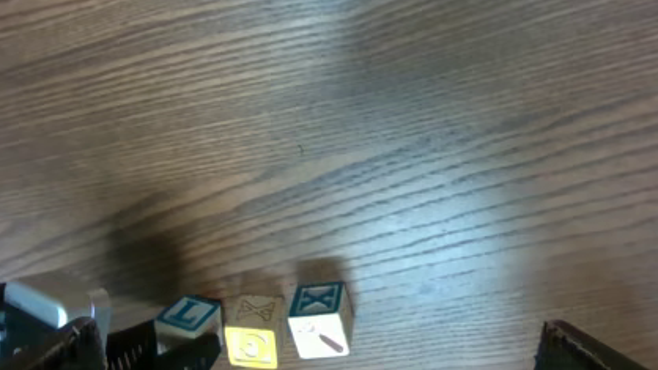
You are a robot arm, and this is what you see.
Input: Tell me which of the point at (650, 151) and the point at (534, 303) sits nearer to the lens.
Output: point at (650, 151)
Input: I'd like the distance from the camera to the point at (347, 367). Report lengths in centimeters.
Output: 34.0
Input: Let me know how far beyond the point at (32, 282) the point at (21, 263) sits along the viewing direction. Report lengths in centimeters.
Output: 12.2
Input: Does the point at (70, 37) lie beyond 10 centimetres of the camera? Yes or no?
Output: yes
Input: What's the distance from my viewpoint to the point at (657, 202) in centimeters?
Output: 26.0
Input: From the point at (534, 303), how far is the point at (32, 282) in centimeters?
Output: 25.9
